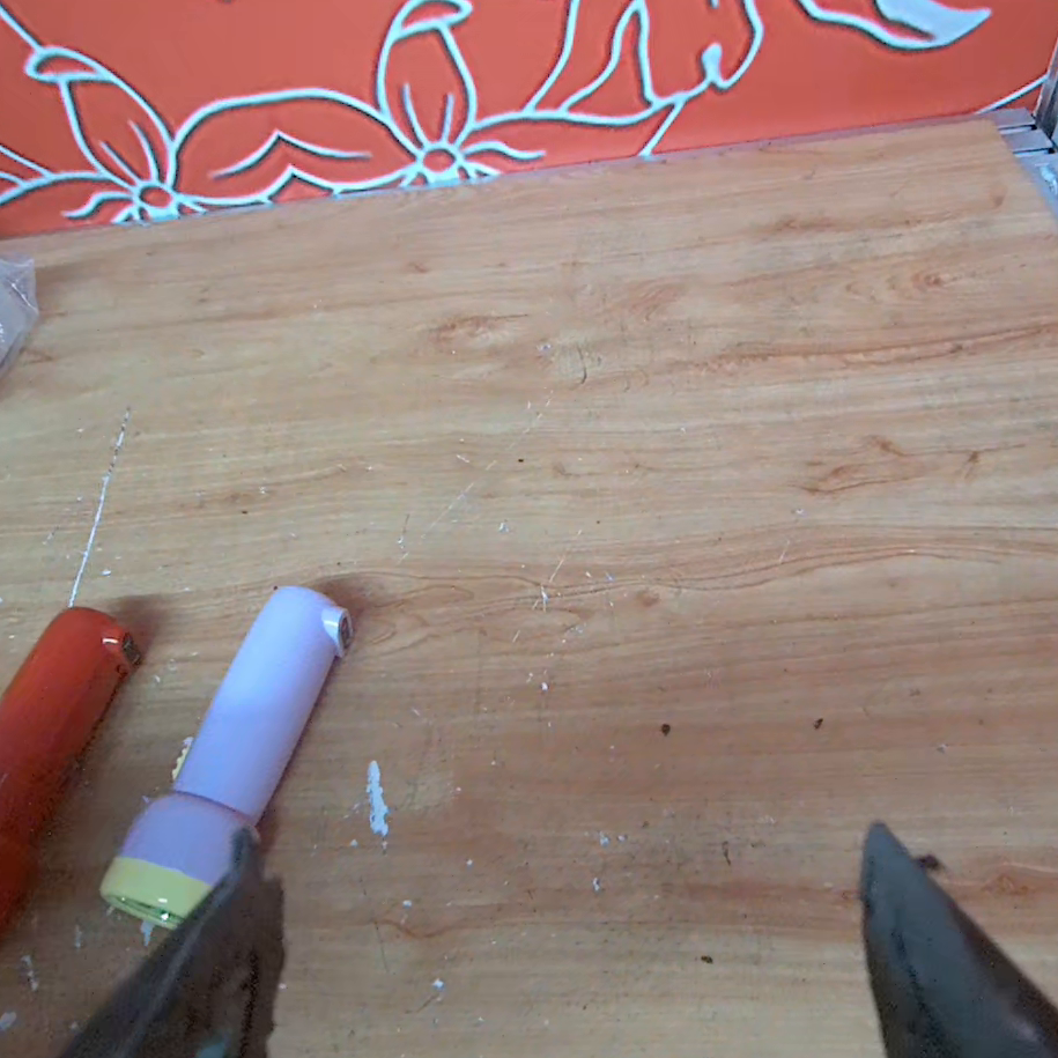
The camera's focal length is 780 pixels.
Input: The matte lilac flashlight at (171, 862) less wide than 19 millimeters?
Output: nope
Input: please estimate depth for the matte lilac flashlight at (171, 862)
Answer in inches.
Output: about 10.2 inches
